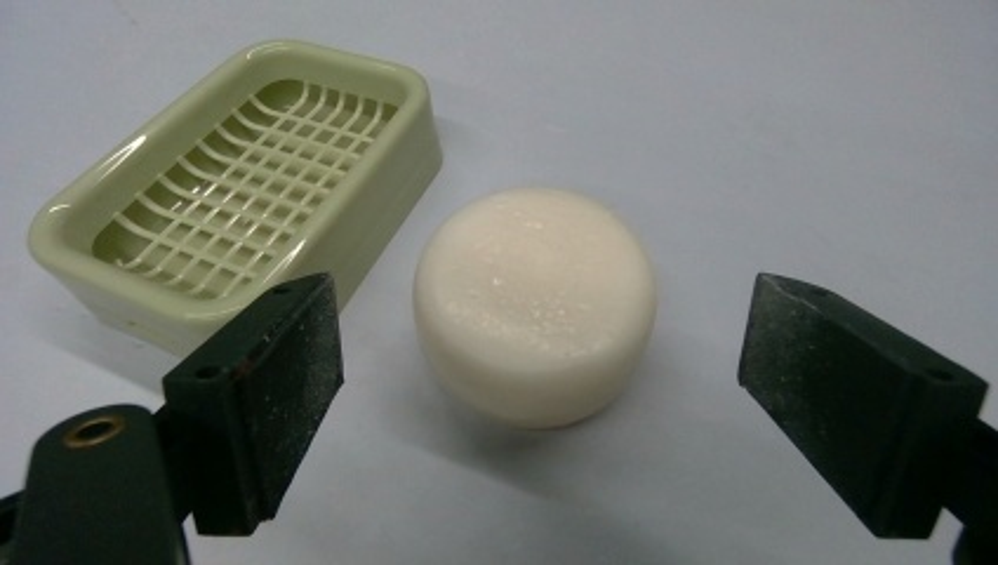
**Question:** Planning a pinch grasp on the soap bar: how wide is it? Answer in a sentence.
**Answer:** The physical width of the soap bar comes out to 0.061 m.

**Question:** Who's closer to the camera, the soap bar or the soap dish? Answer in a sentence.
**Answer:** Looking at the soap bar and the soap dish, what sits nearer the lens is the soap bar.

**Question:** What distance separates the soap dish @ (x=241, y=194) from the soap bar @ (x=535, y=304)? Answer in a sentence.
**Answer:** The soap dish and the soap bar are 0.119 m apart.

